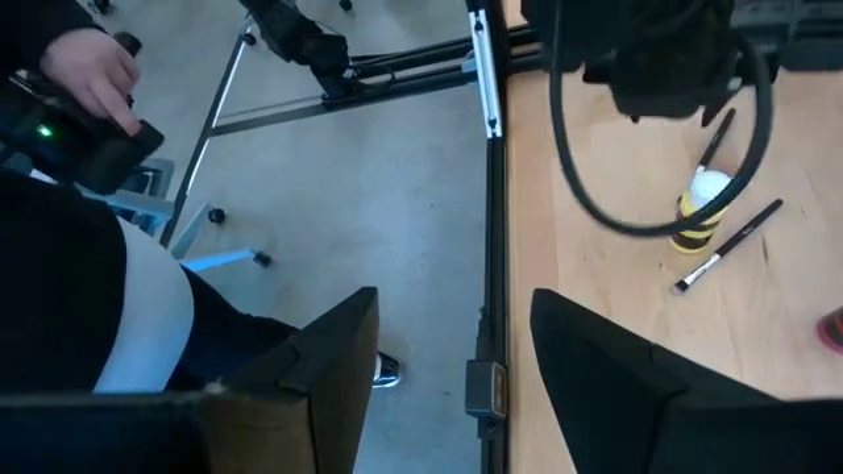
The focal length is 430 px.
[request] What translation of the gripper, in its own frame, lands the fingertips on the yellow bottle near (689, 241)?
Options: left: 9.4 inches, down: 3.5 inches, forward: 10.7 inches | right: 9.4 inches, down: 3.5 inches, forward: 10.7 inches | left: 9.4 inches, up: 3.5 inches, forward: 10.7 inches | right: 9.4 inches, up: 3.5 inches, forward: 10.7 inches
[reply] right: 9.4 inches, down: 3.5 inches, forward: 10.7 inches
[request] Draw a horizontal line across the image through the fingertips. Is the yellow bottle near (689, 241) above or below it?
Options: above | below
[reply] above
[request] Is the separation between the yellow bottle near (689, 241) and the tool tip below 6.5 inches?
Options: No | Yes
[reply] No
